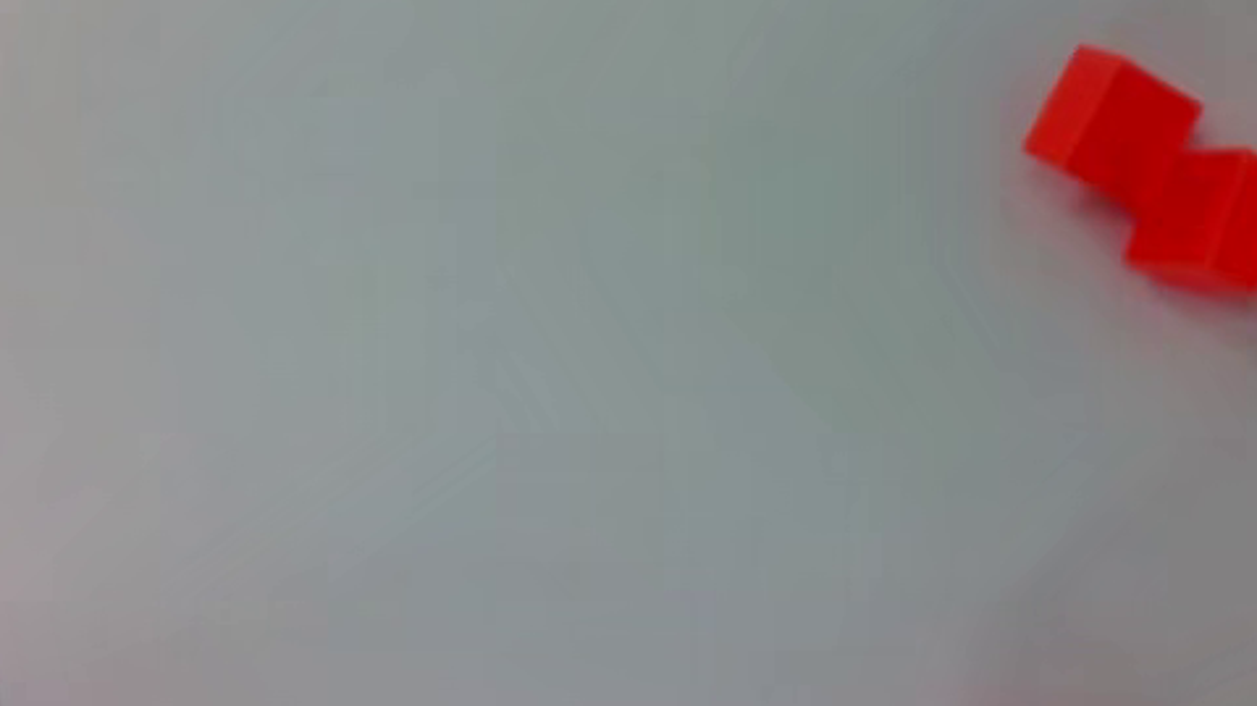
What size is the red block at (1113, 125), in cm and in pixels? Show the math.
Actual size: about 1.7 cm
Edge pixels: (1054, 92), (1172, 159)
Apparent size = sqrt((1172 - 1054)^2 + (159 - 92)^2) = 136 px
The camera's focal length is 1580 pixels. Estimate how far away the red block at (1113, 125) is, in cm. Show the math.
Distance = focal length * actual size / apparent size = 1580 * 1.7 / 136 = 19.8 cm
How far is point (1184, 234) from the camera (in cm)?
20.3
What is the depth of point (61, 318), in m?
0.235
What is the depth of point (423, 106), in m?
0.233
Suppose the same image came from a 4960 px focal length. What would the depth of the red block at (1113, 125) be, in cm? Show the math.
Distance = focal length * actual size / apparent size = 4960 * 1.7 / 136 = 62.0 cm
